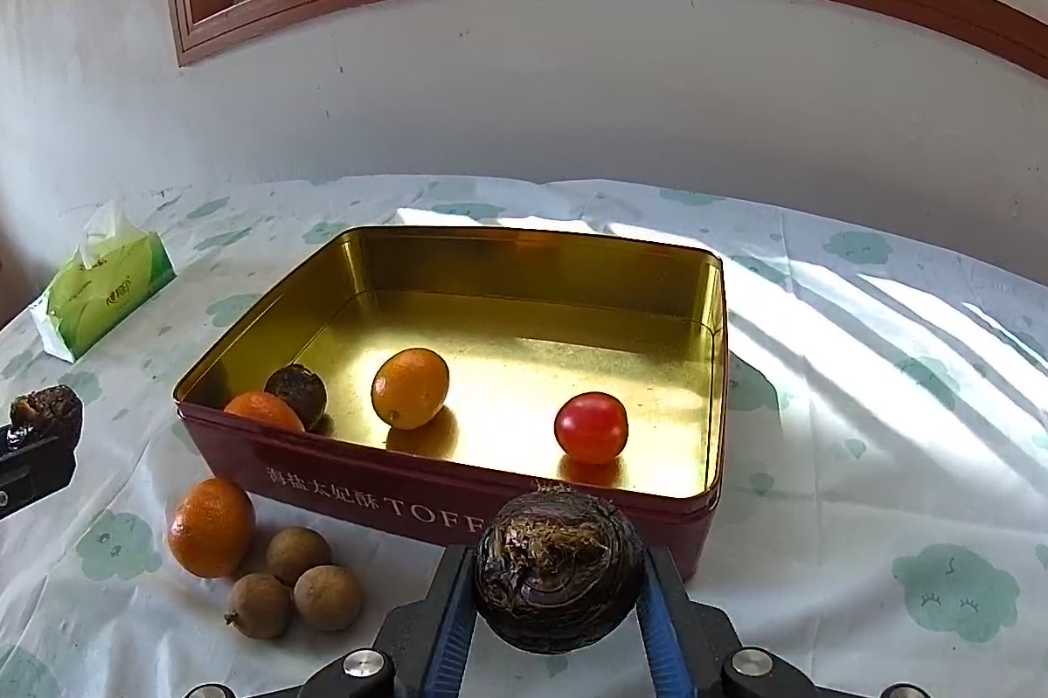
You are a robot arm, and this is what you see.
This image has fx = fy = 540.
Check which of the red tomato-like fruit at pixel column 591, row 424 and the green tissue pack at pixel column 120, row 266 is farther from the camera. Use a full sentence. Of the red tomato-like fruit at pixel column 591, row 424 and the green tissue pack at pixel column 120, row 266, the one sitting further away is the green tissue pack.
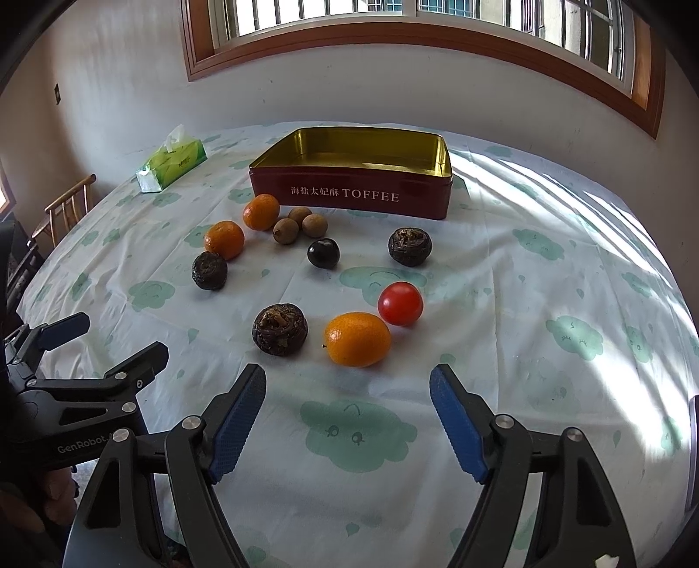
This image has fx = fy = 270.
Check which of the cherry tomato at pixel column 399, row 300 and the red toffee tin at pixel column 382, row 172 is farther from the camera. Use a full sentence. Of the cherry tomato at pixel column 399, row 300 and the red toffee tin at pixel column 382, row 172, the one sitting further away is the red toffee tin.
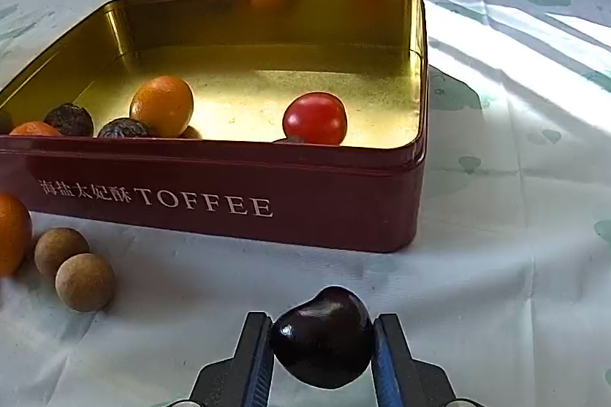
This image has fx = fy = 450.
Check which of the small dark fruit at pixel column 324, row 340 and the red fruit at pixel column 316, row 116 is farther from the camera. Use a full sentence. Of the small dark fruit at pixel column 324, row 340 and the red fruit at pixel column 316, row 116, the one sitting further away is the red fruit.
